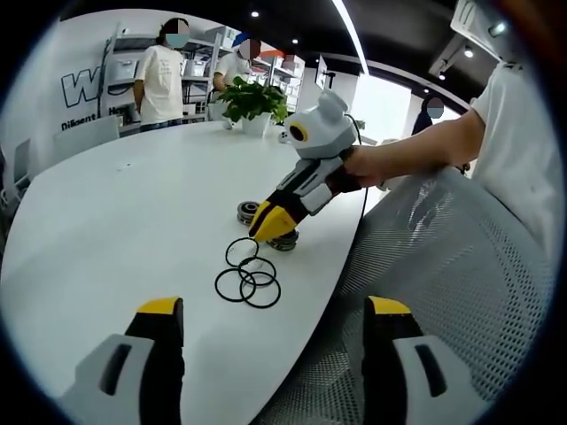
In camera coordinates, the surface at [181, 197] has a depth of 12 inches.
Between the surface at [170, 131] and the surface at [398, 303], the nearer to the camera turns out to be the surface at [398, 303].
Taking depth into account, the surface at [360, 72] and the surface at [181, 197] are 245 inches apart.
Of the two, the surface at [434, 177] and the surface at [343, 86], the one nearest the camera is the surface at [434, 177].
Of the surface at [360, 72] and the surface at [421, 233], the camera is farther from the surface at [360, 72].
